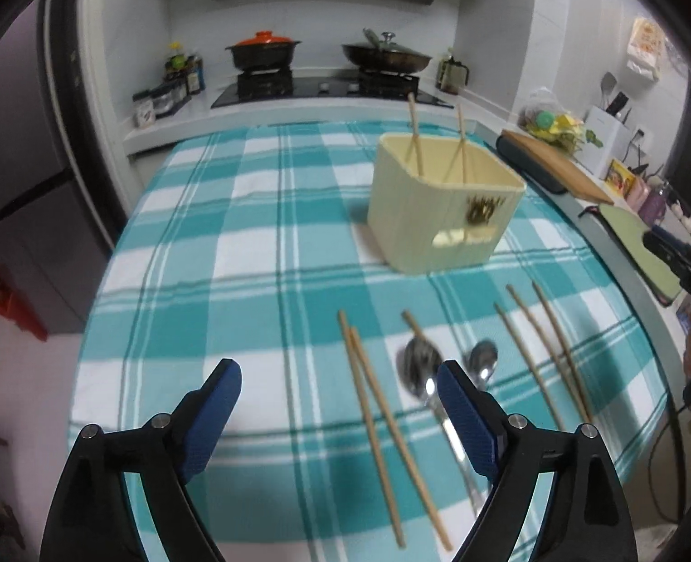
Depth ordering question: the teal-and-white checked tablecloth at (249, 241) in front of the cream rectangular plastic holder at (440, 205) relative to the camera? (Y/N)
N

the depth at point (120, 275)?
About 28.6cm

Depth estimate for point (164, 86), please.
About 54.2cm

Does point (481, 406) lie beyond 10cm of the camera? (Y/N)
N

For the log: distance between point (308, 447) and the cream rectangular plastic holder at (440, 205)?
About 24.1cm

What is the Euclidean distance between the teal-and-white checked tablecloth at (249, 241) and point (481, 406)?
About 32.5cm

